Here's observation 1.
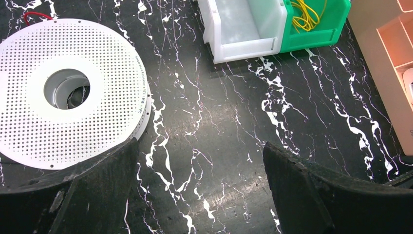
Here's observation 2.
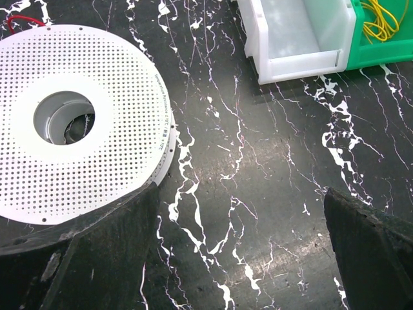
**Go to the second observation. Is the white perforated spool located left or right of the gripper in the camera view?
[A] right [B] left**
B

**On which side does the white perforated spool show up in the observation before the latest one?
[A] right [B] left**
B

